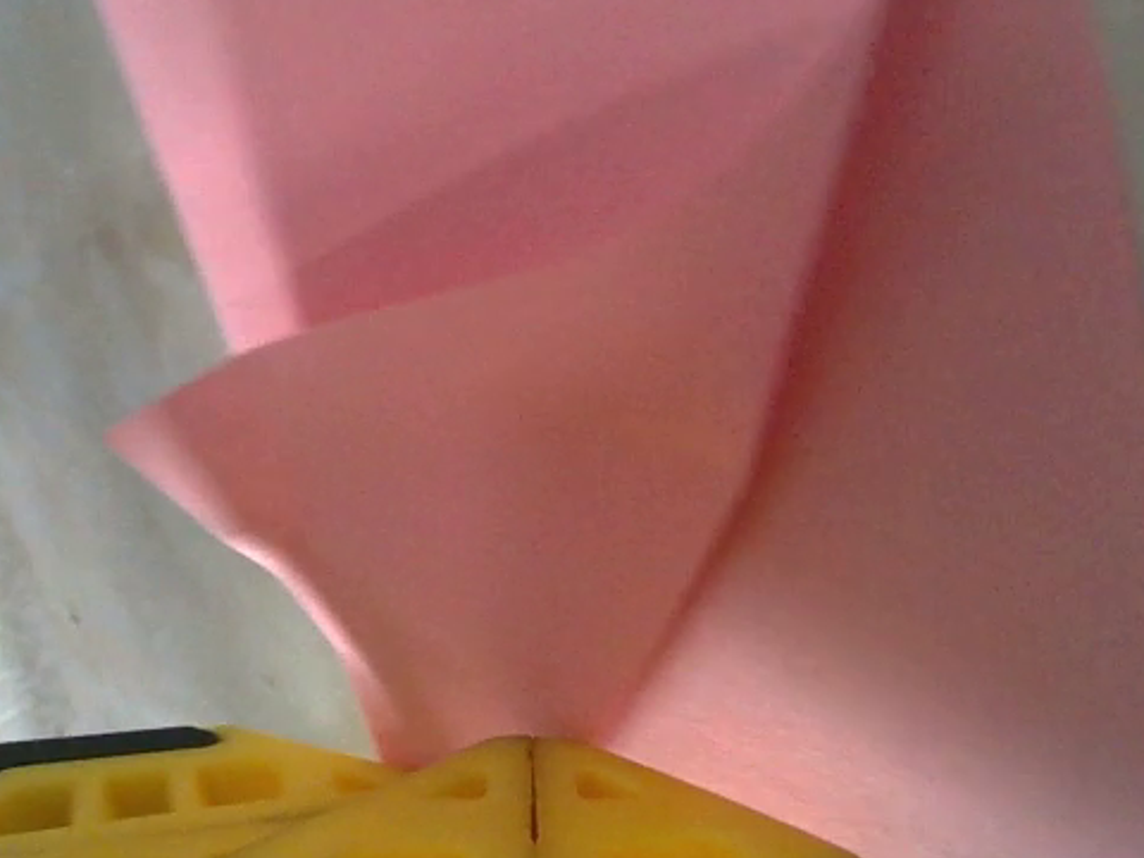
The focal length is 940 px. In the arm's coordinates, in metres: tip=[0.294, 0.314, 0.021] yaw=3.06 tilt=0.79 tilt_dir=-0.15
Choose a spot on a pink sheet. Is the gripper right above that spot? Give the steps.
Pink sheet: at (518, 132)
Spot straight below the gripper: (586, 745)
Gap right in the image ≈ -0.010 m
Gap up in the image ≈ 0.061 m
Image right, in the arm's axes = (cos(yaw), sin(yaw)) = (cos(3.06), sin(3.06)) = (-0.997, 0.082)
Image up, in the arm's axes = (-sin(yaw), cos(yaw)) = (-0.082, -0.997)
Move = gap right × image right + gap up × image up = -0.010 × (-0.997, 0.082) + 0.061 × (-0.082, -0.997) = (0.005, -0.062) m
Goal = tip + move = (0.294, 0.314) + (0.005, -0.062) = (0.299, 0.252) m
Length of the move = √(0.005² + (-0.062)²) = 0.062 m
Lined up (within 0.02 m)? 0.062 ≥ 0.02, so no
